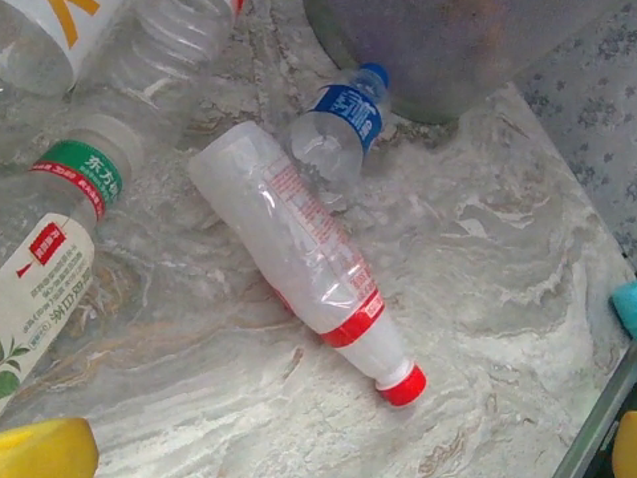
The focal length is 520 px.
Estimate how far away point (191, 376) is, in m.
0.290
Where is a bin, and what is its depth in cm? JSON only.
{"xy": [471, 9], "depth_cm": 37.5}
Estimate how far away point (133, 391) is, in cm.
27.1
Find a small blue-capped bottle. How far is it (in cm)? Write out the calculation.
Pixel: (339, 129)
Edge pixels: (315, 104), (378, 136)
Size in pixels = √((378 − 315)² + (136 − 104)²) = 71 px
Physical size ≈ 5.2 cm
Distance = focal length × physical size ÷ size in pixels = 520 × 5.2 ÷ 71 = 38.1 cm
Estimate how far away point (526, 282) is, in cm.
49.8
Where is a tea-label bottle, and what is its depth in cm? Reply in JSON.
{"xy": [7, 288], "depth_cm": 20.2}
